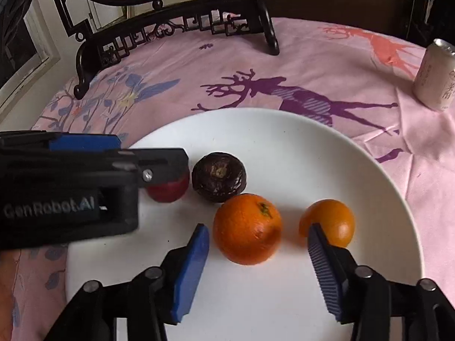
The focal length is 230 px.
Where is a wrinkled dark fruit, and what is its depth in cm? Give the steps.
Position in the image: (219, 177)
Endpoints: (194, 189), (243, 164)
Apparent size = √((243 − 194)² + (189 − 164)²) = 55 px
True size ≈ 4.2 cm
Depth = focal length × true size / apparent size = 230 × 4.2 / 55 = 17.6 cm
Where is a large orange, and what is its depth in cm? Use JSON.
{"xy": [247, 228], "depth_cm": 12.6}
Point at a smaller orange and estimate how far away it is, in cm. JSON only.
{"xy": [328, 221], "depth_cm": 13.0}
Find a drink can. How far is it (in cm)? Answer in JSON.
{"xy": [440, 75], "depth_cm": 20.3}
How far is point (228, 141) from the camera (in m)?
0.194
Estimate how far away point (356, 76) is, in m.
0.281
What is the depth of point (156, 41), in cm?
39.9
